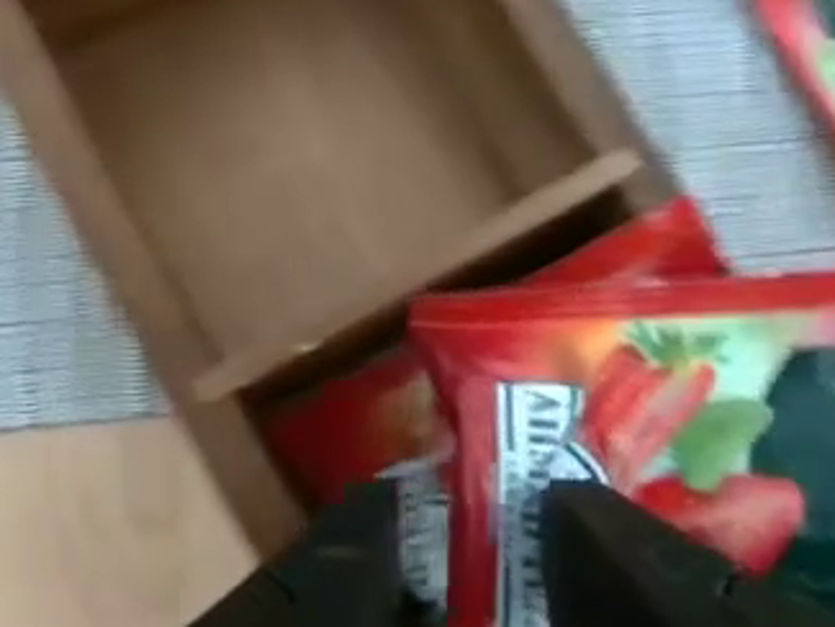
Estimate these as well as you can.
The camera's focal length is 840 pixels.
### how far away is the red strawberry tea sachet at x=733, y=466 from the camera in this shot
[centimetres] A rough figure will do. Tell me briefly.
The red strawberry tea sachet at x=733, y=466 sits about 10 centimetres away.

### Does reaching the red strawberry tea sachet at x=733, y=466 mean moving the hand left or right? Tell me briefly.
I'd say right.

